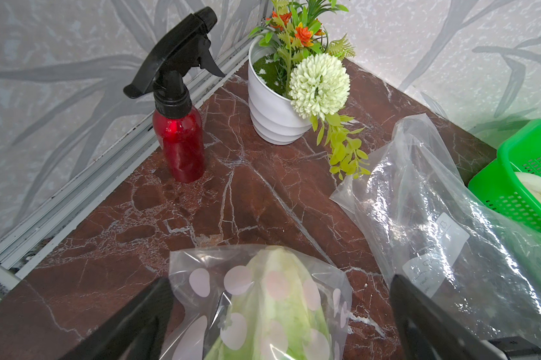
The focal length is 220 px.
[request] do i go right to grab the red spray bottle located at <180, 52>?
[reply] no
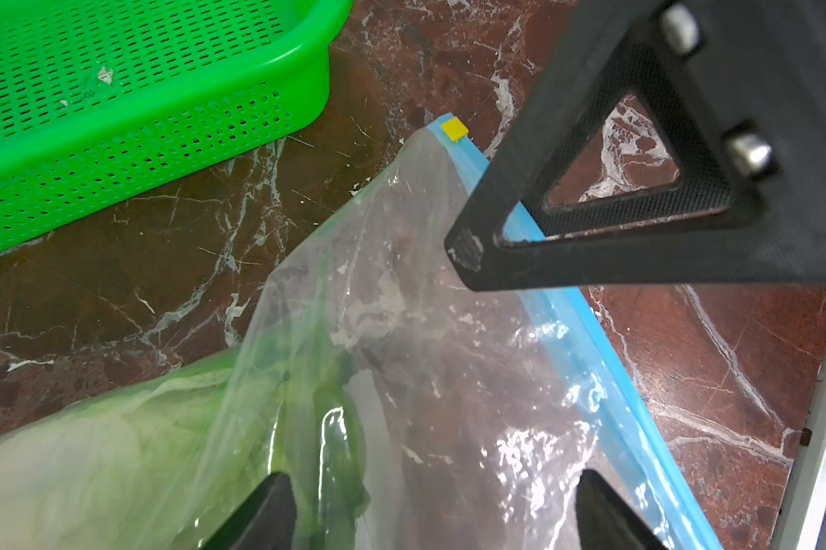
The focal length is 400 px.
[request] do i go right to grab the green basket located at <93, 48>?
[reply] no
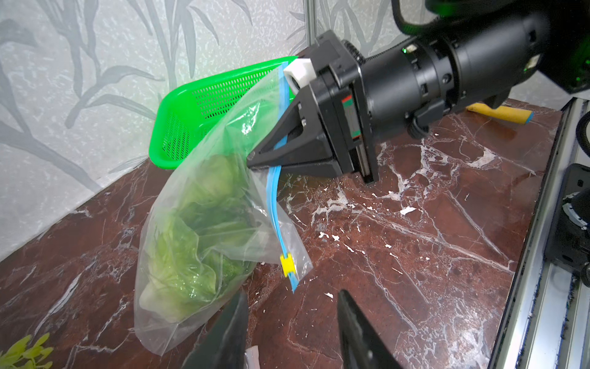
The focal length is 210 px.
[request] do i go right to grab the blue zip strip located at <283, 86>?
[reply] no
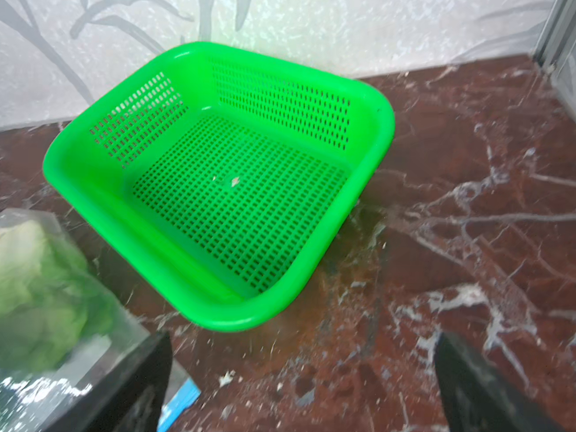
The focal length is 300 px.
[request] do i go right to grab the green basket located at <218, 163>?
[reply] no
